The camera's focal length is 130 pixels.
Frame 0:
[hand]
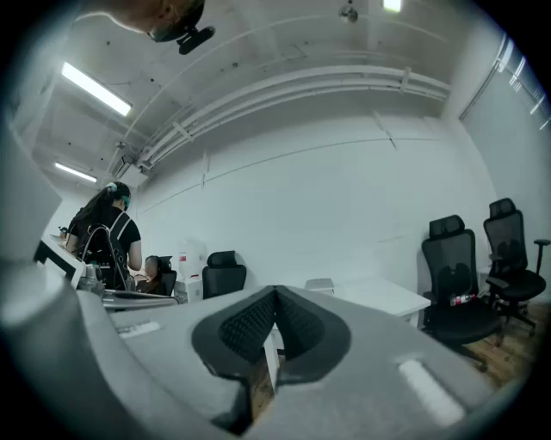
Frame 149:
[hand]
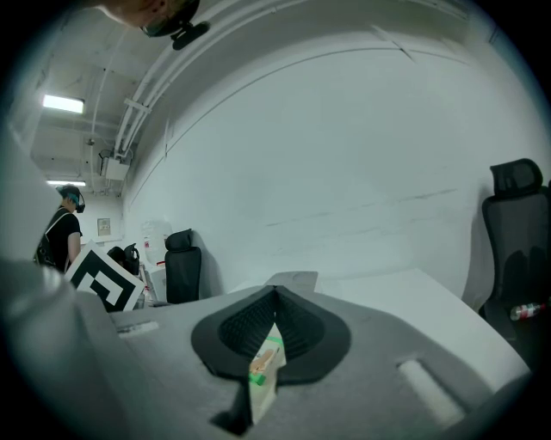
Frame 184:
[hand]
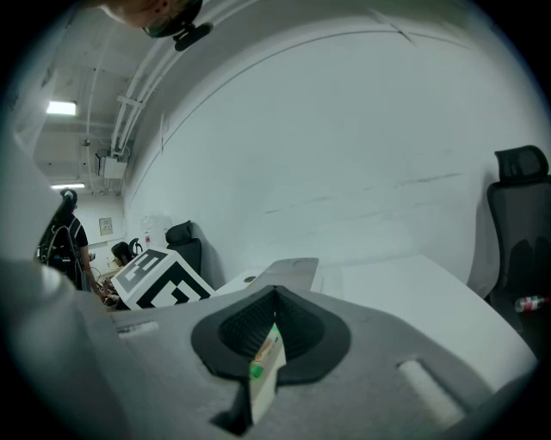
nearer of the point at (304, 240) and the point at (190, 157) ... The point at (304, 240).
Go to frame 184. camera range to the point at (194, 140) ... 0.856 meters.
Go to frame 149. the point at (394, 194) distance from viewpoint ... 0.439 meters.
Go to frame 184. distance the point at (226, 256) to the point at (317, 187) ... 0.693 meters.
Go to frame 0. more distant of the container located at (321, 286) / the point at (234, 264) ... The point at (234, 264).
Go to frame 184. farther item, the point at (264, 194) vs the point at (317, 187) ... The point at (264, 194).
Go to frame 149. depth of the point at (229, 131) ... 0.773 meters.
